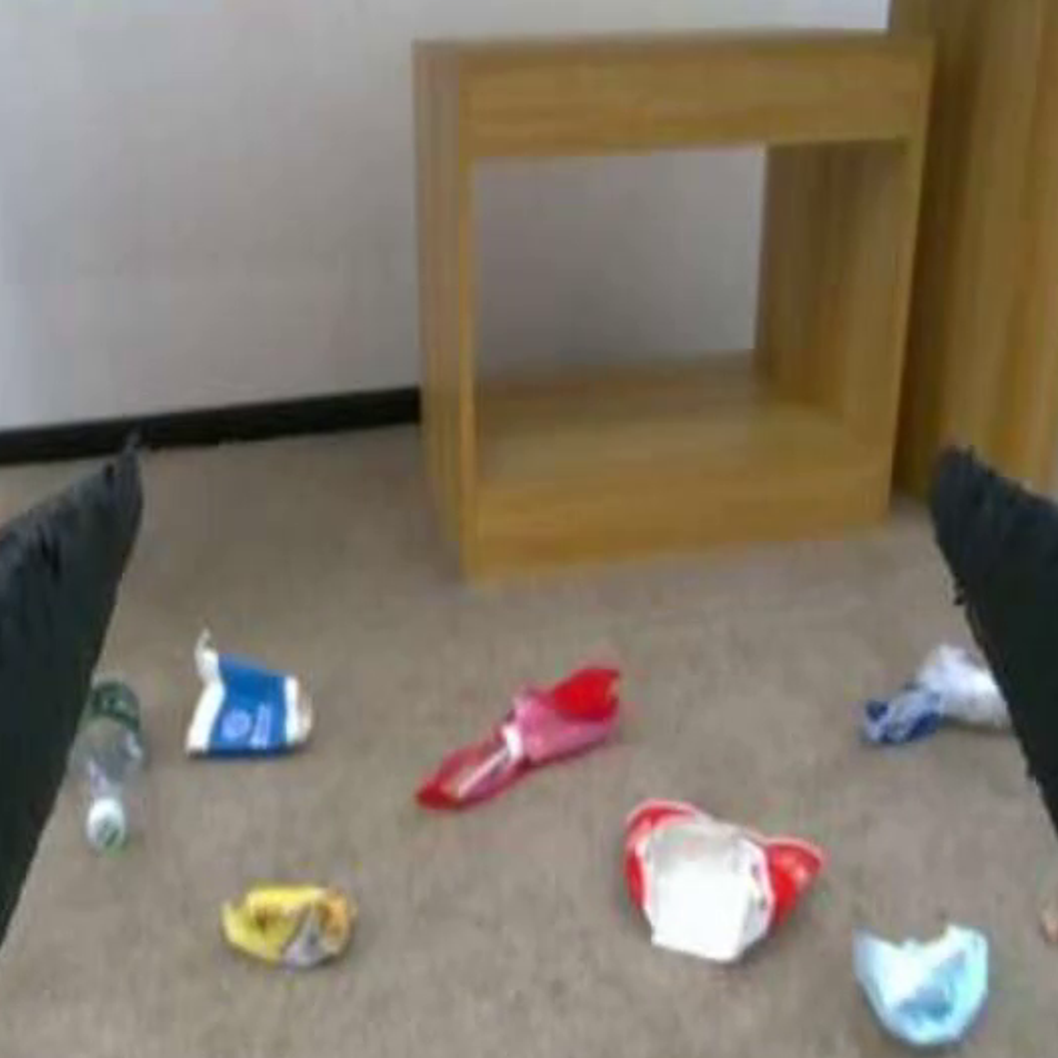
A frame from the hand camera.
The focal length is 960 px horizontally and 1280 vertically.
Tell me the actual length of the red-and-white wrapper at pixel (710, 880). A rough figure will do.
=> Approx. 13 centimeters
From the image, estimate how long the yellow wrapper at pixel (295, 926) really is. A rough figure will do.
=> Approx. 10 centimeters
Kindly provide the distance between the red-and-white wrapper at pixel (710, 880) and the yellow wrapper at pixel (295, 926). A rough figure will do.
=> Approx. 32 centimeters
